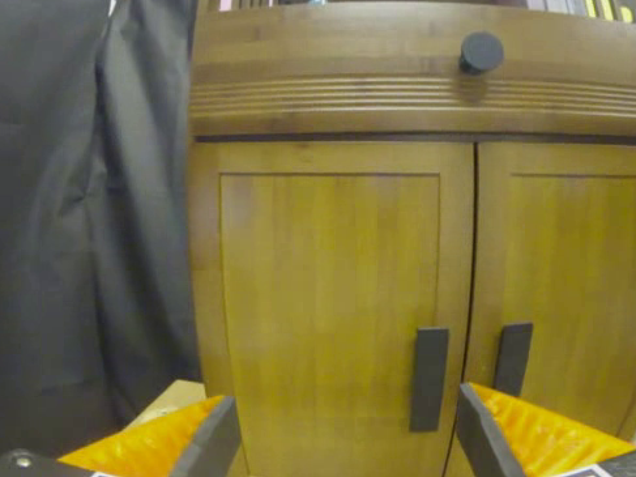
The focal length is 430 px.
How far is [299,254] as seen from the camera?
436 mm

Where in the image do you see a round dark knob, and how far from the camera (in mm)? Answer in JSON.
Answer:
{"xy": [481, 52], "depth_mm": 346}

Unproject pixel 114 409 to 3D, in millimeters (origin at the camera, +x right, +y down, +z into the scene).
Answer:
(-758, 754, 1317)

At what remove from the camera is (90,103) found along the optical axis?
1.301m

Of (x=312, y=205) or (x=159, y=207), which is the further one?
(x=159, y=207)

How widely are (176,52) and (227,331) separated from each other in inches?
48.04

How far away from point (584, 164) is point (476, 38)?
0.620 ft

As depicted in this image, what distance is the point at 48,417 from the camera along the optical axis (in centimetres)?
103.5

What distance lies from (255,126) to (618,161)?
39.7 cm

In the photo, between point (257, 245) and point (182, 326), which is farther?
point (182, 326)

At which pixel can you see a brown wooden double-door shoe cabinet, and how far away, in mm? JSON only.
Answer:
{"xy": [440, 229], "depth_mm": 411}

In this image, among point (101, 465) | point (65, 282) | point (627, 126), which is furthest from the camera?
point (65, 282)

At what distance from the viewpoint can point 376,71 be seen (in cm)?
39.1

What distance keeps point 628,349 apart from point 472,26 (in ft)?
1.551

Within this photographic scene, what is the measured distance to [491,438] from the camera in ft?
0.362

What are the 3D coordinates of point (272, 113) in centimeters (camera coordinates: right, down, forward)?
(-4.8, -14.3, 40.4)

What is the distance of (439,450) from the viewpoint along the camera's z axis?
0.461m

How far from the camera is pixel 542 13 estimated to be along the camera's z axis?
1.124ft

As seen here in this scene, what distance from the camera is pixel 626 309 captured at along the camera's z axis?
1.267 ft
